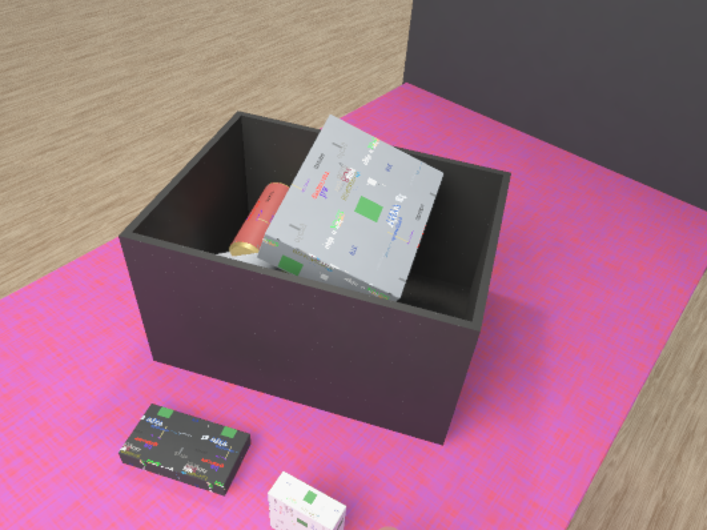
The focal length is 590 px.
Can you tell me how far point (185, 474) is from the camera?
657 mm

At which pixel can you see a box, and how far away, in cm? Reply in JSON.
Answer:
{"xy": [306, 516], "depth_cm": 57.4}

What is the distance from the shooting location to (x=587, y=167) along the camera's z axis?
4.030 ft

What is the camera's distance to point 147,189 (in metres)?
2.41

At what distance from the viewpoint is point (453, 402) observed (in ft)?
2.18

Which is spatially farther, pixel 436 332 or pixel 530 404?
pixel 530 404

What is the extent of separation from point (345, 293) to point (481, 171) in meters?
0.30

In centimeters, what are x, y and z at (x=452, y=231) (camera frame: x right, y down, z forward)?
(14.7, -5.1, 87.2)

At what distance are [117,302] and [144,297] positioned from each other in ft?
0.61

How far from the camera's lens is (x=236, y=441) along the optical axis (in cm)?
68.9

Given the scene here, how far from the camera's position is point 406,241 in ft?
2.29

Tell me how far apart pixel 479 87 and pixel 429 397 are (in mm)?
885

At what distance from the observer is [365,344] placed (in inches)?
25.33

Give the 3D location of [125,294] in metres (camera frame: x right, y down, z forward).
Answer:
(-0.337, 0.045, 0.882)

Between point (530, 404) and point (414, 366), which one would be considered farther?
point (530, 404)

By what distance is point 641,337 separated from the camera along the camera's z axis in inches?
34.72

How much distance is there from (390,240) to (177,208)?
27.0 centimetres
